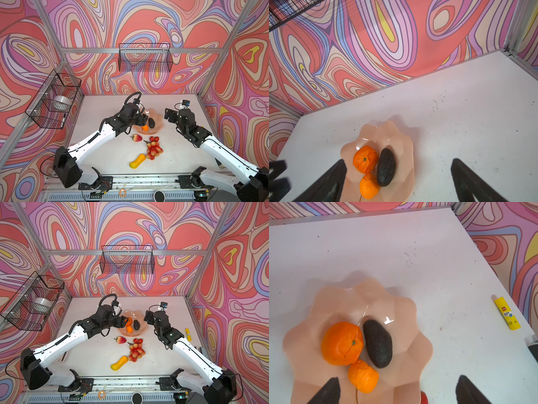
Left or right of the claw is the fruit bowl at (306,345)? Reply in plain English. Measured against the claw, the fruit bowl at (306,345) lies left.
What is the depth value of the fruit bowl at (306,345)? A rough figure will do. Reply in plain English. From the lens, the fruit bowl at (306,345) is about 267 millimeters away.
